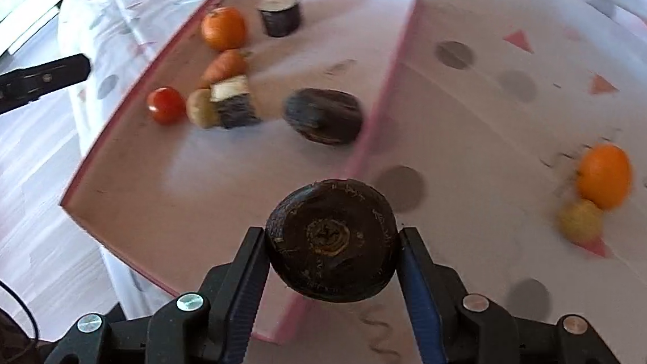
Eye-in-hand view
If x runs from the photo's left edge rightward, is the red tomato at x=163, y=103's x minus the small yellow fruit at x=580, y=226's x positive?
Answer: no
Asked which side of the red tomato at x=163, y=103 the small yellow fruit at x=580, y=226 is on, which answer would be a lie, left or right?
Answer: left
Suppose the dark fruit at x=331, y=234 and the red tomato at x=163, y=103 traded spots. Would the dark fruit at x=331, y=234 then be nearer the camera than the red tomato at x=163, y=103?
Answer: no
